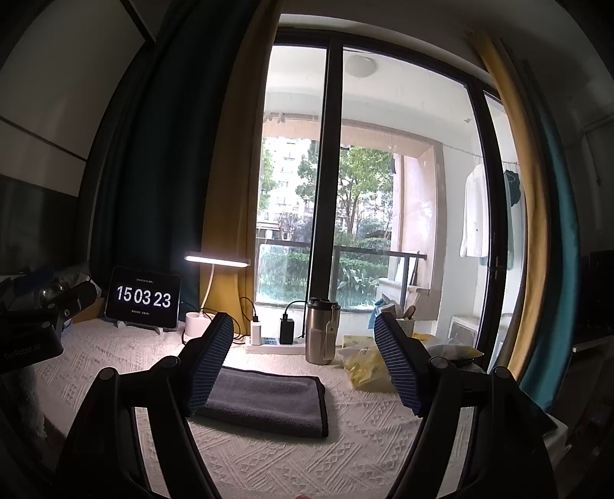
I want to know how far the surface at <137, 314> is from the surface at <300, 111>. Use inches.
38.0 inches
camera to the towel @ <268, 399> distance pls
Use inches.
13.9 inches
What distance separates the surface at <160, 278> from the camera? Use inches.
25.5 inches
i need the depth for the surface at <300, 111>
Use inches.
34.4 inches
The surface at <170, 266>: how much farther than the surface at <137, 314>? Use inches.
4.5 inches
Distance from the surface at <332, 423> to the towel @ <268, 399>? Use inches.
4.7 inches
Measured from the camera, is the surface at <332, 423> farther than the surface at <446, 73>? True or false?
false
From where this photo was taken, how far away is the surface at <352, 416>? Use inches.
12.8 inches
